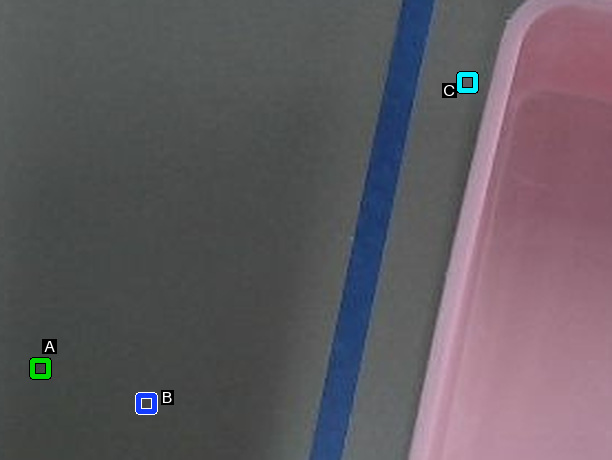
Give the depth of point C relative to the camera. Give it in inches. 12.2
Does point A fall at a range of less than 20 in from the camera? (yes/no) yes
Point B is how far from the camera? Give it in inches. 12.9
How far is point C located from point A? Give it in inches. 6.3
